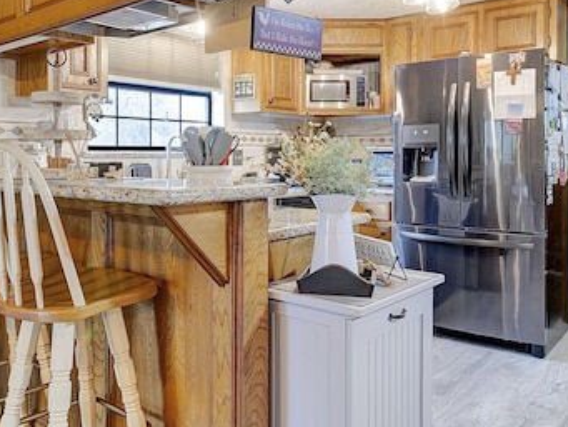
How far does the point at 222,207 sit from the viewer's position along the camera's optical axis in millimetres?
1479

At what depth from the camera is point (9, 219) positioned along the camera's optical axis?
1.34 metres

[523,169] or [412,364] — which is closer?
[412,364]

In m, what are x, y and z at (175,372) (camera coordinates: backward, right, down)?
(-1.71, -0.33, 0.48)

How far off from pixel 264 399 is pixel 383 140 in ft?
12.2

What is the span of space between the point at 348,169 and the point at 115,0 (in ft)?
2.95

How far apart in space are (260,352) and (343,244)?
1.26ft

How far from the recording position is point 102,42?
284 cm

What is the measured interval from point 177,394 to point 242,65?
10.8ft

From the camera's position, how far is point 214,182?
1658 mm

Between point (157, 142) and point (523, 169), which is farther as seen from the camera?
point (157, 142)

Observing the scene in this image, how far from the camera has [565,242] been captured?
384cm

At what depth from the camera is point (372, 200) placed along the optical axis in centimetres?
439

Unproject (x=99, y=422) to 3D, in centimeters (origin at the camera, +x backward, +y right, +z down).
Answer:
(-196, -65, 73)

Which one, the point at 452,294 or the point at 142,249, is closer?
the point at 142,249

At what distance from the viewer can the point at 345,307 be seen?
1.47 meters

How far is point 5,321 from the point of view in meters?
2.27

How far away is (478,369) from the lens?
10.7 ft

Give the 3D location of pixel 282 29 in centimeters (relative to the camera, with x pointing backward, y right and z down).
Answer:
(-172, -1, -58)

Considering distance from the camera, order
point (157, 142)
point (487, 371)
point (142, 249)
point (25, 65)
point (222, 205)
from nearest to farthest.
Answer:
point (222, 205) → point (142, 249) → point (25, 65) → point (487, 371) → point (157, 142)

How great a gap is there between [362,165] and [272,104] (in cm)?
299

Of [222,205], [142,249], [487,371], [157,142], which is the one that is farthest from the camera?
[157,142]

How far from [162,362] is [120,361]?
20cm
